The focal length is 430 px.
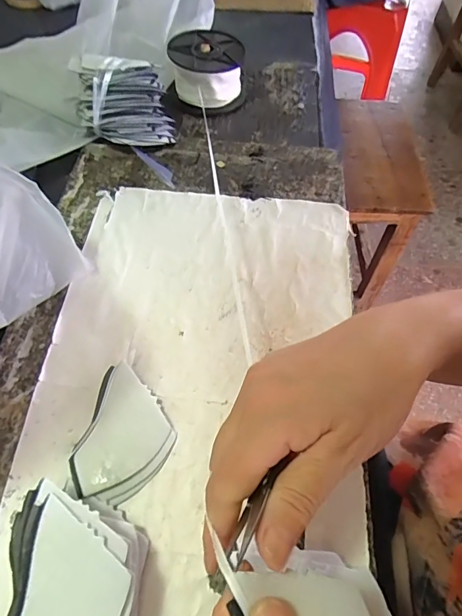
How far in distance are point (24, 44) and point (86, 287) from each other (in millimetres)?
379

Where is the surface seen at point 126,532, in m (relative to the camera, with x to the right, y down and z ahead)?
(-0.066, 0.141, 0.269)

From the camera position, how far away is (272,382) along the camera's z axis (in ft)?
0.67

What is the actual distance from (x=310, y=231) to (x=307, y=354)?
0.24 meters

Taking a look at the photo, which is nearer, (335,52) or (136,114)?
(136,114)

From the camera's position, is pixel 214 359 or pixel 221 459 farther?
pixel 214 359

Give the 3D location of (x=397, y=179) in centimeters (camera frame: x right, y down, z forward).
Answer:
(32.1, -24.7, 82.5)

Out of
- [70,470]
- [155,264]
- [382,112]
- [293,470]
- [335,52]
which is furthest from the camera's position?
[335,52]

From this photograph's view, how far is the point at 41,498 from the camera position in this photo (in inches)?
10.11

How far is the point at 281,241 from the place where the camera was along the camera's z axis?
42.3 centimetres

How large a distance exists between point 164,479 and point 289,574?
137mm

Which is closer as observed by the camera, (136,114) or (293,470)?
(293,470)

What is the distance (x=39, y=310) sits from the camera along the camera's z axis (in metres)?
0.37

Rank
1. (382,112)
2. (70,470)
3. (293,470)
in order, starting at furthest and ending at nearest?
(382,112) > (70,470) > (293,470)

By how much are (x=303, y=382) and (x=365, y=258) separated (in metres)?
0.98

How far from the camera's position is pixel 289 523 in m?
0.18

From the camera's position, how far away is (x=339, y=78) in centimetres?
186.7

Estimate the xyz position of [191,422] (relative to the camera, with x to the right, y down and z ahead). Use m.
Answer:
(-0.030, 0.087, 0.325)

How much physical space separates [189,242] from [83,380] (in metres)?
0.16

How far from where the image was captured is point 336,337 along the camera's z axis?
222 millimetres

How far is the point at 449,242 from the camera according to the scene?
1433 millimetres

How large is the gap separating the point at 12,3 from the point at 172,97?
16.32 inches

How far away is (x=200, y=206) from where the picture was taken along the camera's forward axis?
1.449 ft
